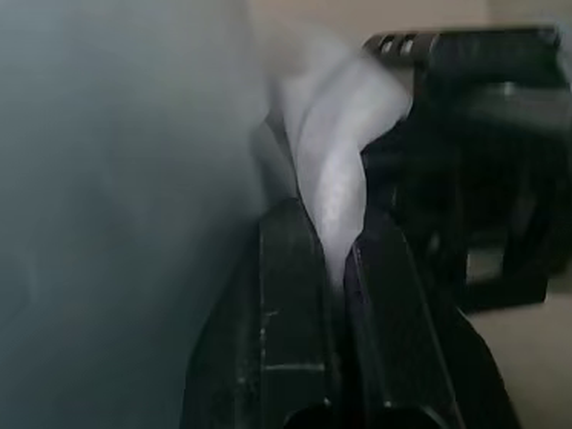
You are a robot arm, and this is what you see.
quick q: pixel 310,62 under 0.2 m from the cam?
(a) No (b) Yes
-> b
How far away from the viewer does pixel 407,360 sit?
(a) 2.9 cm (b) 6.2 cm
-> b
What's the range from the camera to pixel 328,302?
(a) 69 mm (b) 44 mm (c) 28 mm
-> a
